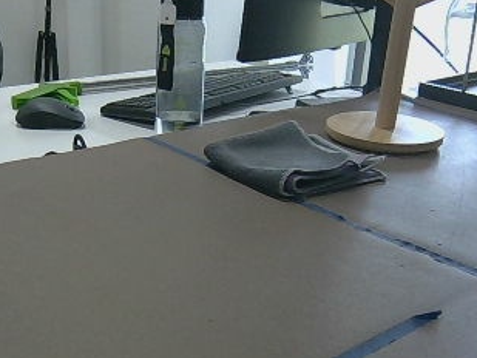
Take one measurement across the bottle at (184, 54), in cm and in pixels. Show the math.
Real span ≈ 6.2 cm
Endpoints: (158, 54), (202, 54)
Apparent span = 202 − 158 = 44 px
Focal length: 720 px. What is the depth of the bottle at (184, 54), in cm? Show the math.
Depth = focal length × real span ÷ apparent span = 720 × 6.2 ÷ 44 = 101.5 cm
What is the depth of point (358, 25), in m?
1.177
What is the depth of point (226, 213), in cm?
58.1
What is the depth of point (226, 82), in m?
1.378
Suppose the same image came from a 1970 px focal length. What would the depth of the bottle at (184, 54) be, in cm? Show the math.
Depth = focal length × real span ÷ apparent span = 1970 × 6.2 ÷ 44 = 277.6 cm
